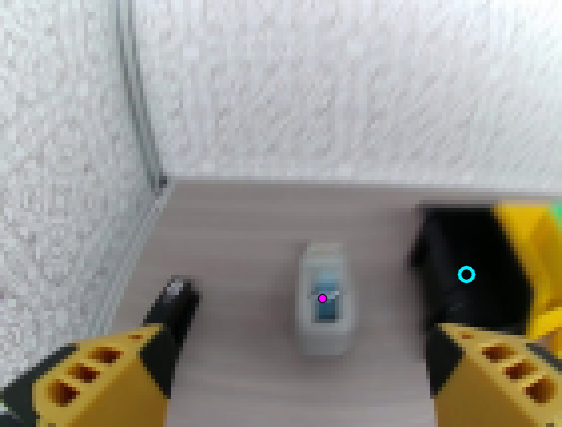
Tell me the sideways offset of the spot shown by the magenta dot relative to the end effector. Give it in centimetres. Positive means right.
2.8

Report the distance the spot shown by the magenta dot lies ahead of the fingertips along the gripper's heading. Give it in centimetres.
13.7

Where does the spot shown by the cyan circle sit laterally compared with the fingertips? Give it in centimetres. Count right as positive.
23.4

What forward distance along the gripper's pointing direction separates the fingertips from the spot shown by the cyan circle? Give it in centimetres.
19.5

